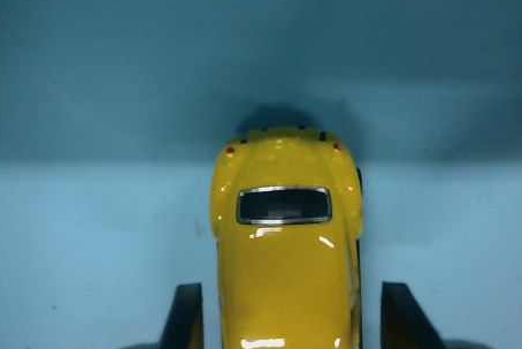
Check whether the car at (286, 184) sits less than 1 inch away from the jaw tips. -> No
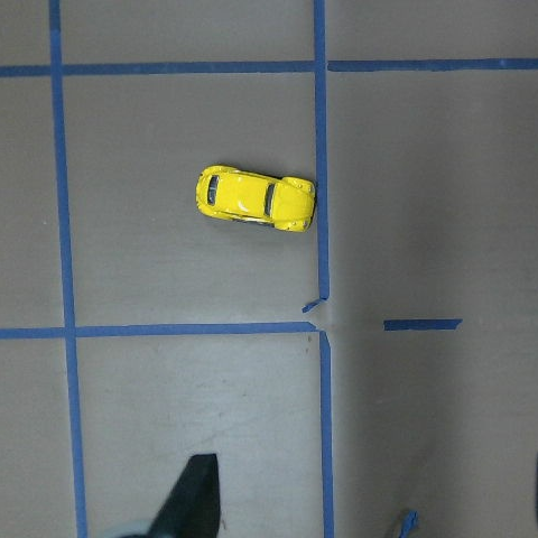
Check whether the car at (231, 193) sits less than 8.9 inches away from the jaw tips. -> No
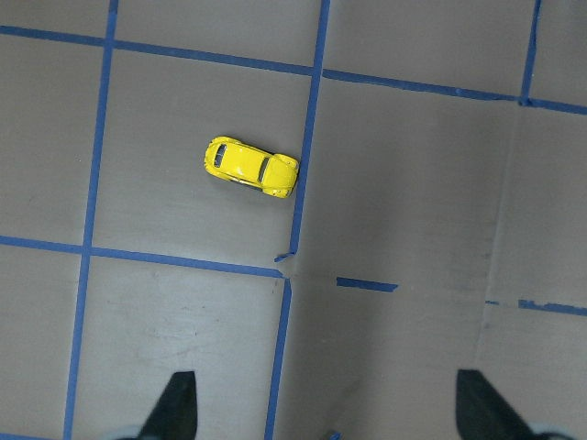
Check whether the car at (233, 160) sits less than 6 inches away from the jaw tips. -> No
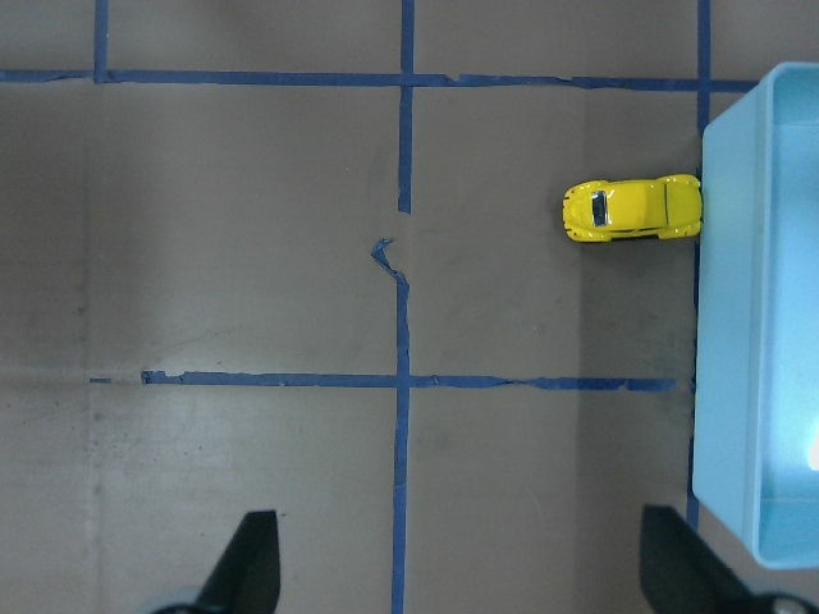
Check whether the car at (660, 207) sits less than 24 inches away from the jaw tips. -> Yes
